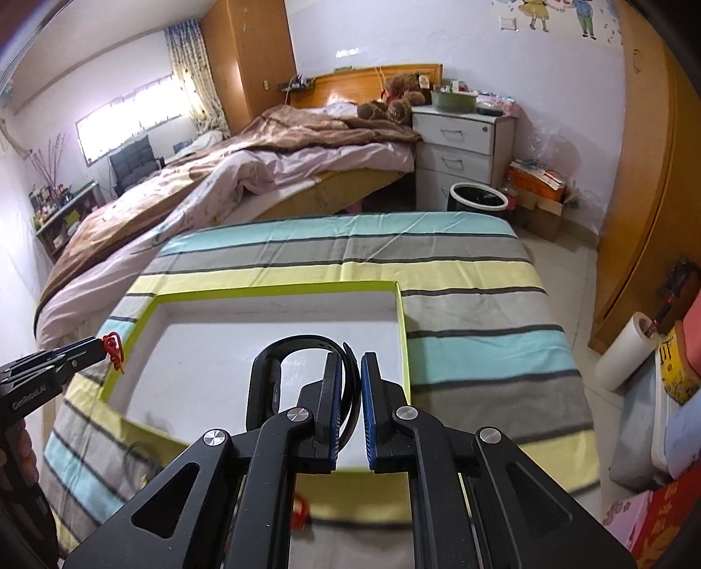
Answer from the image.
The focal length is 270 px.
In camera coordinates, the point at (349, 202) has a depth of one hundred five centimetres.
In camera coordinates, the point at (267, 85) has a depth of one hundred seventy-four centimetres.
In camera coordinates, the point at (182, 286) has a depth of thirty-two centimetres.
